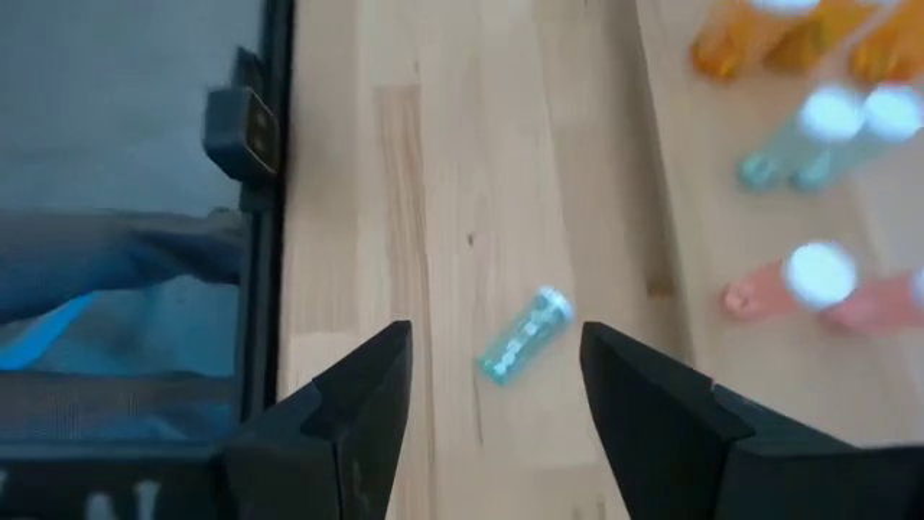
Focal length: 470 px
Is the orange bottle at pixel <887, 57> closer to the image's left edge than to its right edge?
no
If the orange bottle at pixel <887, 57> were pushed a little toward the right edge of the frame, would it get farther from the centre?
yes
